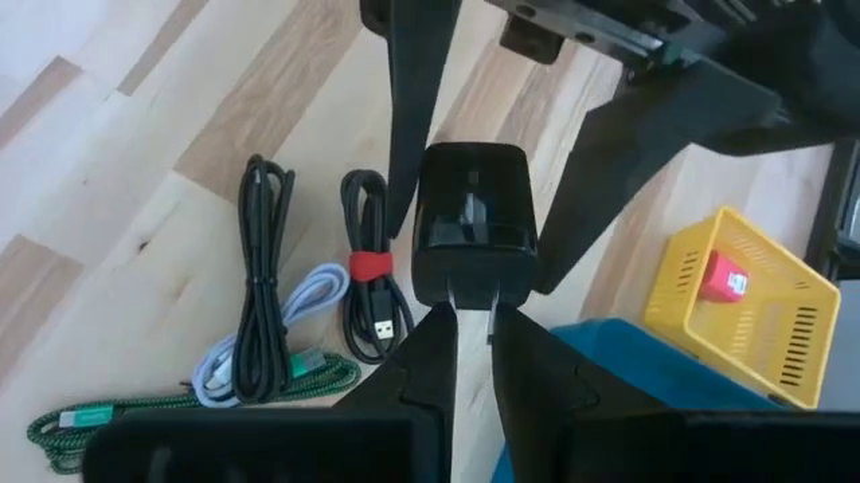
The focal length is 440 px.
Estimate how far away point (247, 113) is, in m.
0.293
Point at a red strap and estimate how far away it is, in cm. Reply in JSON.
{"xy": [371, 263], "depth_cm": 28.2}
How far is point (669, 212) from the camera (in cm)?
40.4
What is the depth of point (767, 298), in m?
0.415
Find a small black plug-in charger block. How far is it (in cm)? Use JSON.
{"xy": [476, 232], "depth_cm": 10.9}
